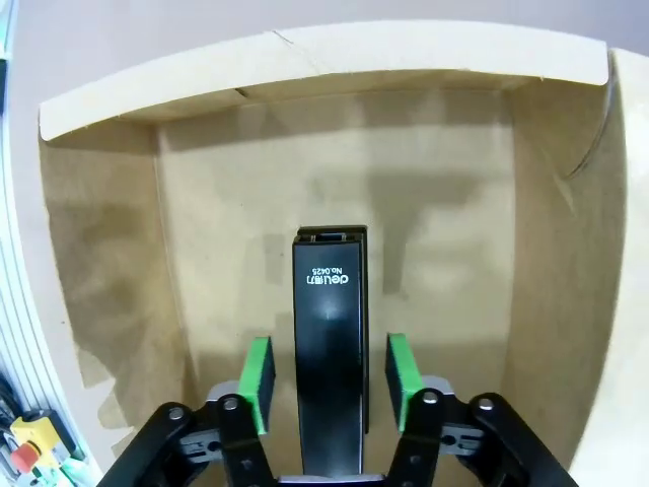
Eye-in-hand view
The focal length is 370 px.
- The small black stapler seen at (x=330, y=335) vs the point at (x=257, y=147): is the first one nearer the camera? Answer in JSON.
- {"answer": true}
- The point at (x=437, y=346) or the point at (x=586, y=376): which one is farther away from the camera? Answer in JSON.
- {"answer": "point at (x=437, y=346)"}
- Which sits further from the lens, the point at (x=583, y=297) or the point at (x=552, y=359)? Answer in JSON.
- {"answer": "point at (x=552, y=359)"}
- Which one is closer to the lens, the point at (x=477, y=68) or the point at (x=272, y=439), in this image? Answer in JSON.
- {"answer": "point at (x=477, y=68)"}
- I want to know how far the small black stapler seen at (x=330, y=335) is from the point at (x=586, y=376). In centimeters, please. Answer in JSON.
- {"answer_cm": 9.6}
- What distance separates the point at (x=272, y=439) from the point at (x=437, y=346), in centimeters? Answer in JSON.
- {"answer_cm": 11.6}
